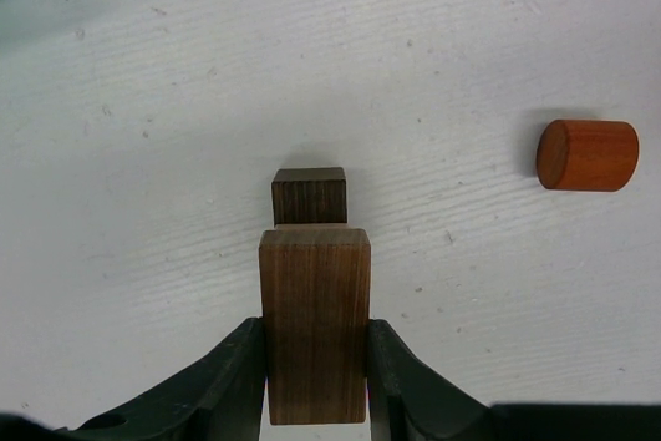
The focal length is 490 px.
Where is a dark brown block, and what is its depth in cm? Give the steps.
Pixel: (308, 194)
Edges: (273, 197), (345, 194)
Size in pixels = √((345 - 273)² + (197 - 194)²) = 72 px
Physical size ≈ 2.9 cm
Distance = focal length × physical size / size in pixels = 490 × 2.9 / 72 = 19.7 cm
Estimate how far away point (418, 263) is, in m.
0.236
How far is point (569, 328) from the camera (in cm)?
25.1
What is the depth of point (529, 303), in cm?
24.5
